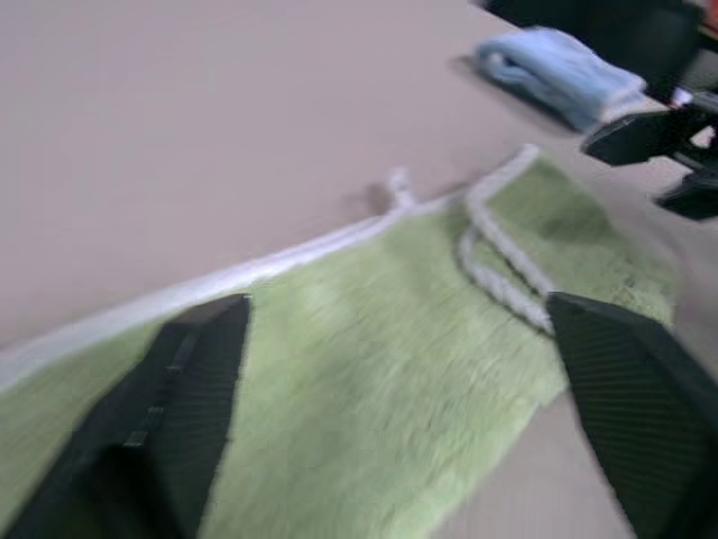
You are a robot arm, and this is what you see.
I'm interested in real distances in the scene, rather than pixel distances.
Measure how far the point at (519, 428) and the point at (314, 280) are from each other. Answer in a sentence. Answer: The real-world distance between the point at (519, 428) and the point at (314, 280) is approximately 4.1 inches.
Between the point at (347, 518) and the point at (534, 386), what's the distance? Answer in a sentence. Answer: The distance of the point at (347, 518) from the point at (534, 386) is about 3.9 inches.
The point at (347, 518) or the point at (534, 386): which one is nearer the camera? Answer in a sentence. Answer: Checking the point at (347, 518) against the point at (534, 386), the one with less depth is the point at (347, 518).
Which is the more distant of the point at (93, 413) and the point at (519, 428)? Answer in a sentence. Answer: Of the two, the point at (93, 413) and the point at (519, 428), the farther is the point at (519, 428).
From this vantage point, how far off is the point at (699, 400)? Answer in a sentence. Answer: The camera is separated from the point at (699, 400) by 2.4 inches.
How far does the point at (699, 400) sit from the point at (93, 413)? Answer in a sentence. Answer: Measured in 3D, the distance from the point at (93, 413) to the point at (699, 400) is 3.4 inches.
